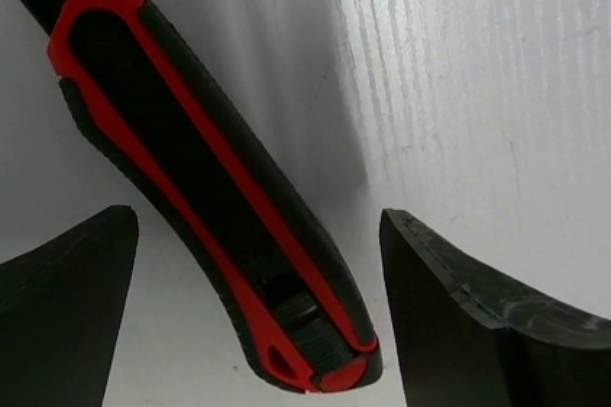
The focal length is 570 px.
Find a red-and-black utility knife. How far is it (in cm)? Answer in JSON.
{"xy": [146, 102], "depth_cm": 12.3}
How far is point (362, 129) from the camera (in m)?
0.161
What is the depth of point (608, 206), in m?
0.181
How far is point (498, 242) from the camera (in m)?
0.183
